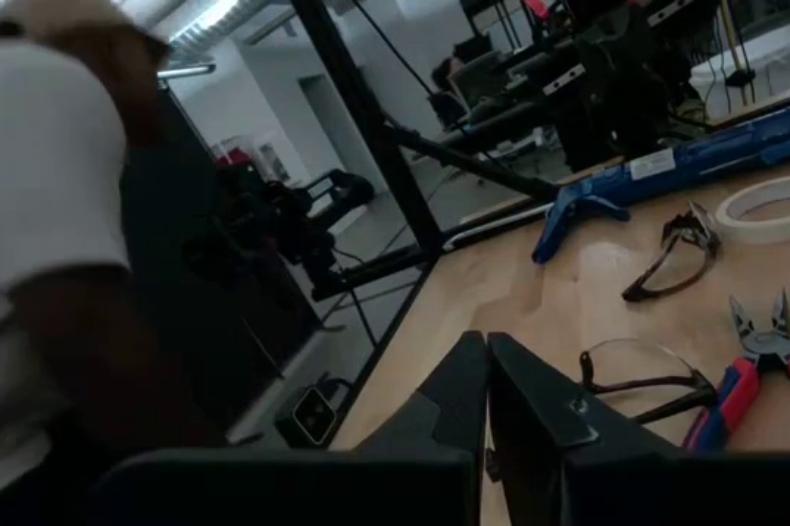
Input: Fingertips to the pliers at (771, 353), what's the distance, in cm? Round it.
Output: 26
